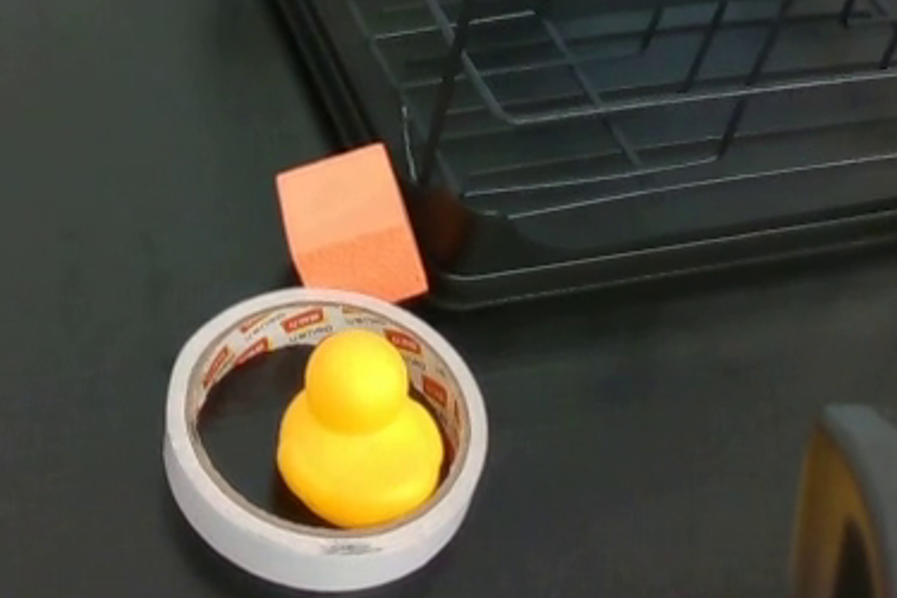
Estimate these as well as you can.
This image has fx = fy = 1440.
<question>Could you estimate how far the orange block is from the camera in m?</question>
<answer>roughly 0.465 m</answer>
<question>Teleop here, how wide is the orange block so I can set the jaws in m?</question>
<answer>roughly 0.039 m</answer>
